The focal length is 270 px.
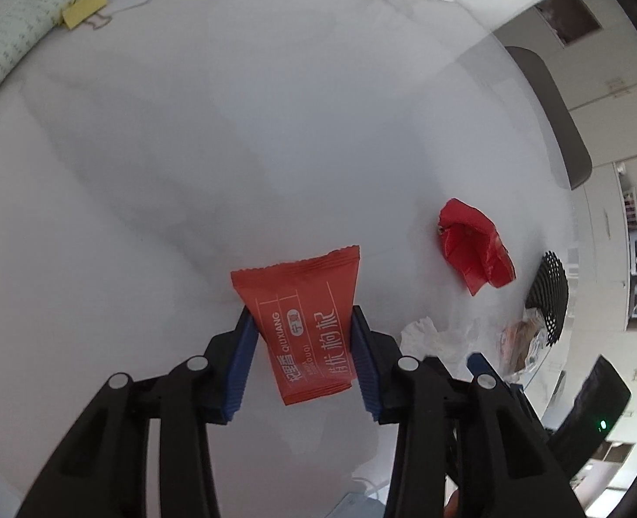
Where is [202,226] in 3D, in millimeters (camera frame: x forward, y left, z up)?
(146, 68, 19)

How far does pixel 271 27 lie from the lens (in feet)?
0.562

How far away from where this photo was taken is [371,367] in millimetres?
83

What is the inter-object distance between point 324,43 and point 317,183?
0.151 metres

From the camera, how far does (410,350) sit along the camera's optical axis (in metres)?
0.165

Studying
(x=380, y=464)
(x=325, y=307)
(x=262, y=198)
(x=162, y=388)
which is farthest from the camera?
(x=380, y=464)

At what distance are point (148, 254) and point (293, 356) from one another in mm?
100

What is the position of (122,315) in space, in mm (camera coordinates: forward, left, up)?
(123, 113, -34)

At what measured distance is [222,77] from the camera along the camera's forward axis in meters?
0.154

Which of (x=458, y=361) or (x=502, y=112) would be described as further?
(x=502, y=112)

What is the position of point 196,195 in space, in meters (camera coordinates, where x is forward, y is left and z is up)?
(0.145, 0.073, 0.038)

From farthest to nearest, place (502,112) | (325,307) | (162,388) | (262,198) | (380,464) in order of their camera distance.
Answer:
(502,112), (380,464), (262,198), (325,307), (162,388)

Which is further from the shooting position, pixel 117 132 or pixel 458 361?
pixel 458 361

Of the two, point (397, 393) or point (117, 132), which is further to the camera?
point (117, 132)

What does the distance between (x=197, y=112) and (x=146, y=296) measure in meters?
0.122

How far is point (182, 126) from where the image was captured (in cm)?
14.2

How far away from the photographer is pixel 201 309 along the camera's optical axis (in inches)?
5.64

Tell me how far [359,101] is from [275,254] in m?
0.149

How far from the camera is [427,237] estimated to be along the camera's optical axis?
0.700ft

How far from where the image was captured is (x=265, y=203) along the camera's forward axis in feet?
0.532

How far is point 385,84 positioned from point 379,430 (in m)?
0.309

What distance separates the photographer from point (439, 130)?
235mm

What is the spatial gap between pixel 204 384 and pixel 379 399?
0.052 meters
